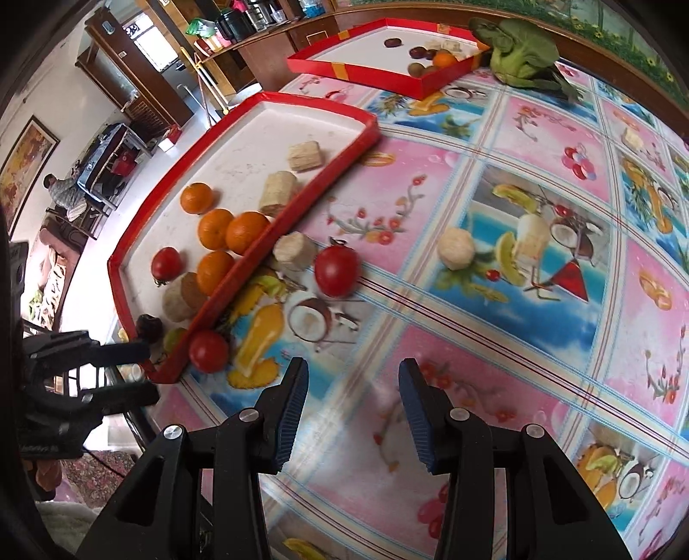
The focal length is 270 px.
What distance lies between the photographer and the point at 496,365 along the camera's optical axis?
0.14 metres

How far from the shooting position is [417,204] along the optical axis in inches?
7.33

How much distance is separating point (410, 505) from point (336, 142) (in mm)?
299

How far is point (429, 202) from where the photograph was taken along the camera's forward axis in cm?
18.4

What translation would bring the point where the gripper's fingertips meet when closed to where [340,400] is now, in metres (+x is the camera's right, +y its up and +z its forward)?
(-0.008, -0.028, 0.026)

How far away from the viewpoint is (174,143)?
220.1 cm

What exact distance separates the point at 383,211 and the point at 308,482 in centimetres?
19.8

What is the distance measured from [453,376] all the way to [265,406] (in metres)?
0.11

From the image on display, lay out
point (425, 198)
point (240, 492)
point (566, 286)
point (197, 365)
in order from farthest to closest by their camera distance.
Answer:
point (425, 198), point (197, 365), point (566, 286), point (240, 492)

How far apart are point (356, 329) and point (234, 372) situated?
0.326 ft

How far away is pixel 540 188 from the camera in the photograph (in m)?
0.16

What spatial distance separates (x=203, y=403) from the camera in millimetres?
178

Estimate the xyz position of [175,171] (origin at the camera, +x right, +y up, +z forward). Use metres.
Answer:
(-0.219, 0.155, 0.249)

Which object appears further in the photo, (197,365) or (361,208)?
(361,208)

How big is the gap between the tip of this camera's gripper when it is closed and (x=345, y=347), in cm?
3.7

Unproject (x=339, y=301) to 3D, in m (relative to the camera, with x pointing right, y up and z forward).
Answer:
(-0.008, -0.003, 0.177)

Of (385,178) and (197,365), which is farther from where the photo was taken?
(385,178)

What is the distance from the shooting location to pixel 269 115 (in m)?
0.27

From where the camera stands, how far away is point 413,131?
21.3cm

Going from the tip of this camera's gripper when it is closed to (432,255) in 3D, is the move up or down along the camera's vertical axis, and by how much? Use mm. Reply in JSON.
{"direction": "up", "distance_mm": 64}

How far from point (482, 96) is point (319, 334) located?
1.022ft

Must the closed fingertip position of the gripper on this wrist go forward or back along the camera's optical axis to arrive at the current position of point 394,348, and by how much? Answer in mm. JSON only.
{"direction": "forward", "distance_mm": 28}

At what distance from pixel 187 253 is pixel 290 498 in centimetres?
23.4

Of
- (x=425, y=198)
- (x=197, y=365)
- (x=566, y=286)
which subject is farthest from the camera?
(x=425, y=198)

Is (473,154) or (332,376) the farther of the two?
(473,154)

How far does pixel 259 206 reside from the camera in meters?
0.19

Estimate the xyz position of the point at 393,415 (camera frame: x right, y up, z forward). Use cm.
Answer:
(2.5, -7.0, 14.4)
